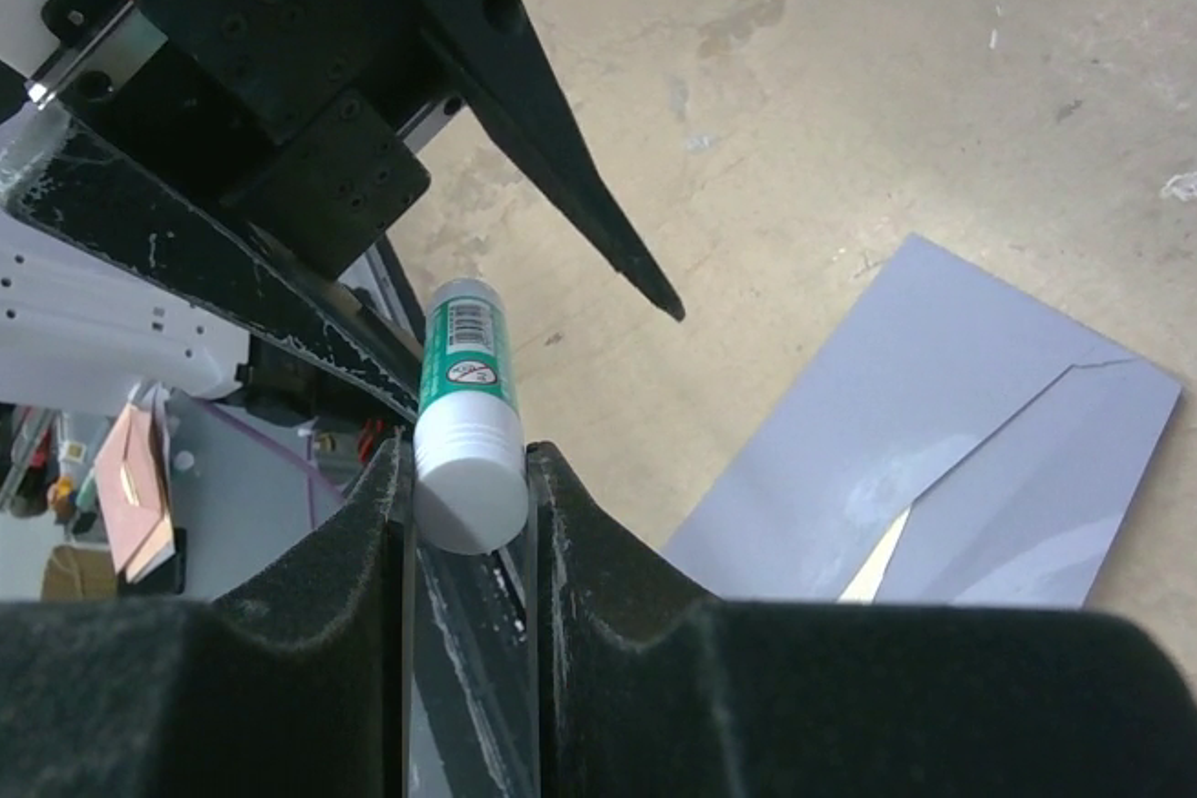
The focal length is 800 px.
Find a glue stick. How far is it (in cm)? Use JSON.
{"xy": [470, 459], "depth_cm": 12.5}
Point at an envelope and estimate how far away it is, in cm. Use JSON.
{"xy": [965, 422], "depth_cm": 35.3}
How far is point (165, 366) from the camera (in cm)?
53.7
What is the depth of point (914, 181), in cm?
38.9
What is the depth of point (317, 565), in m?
0.094
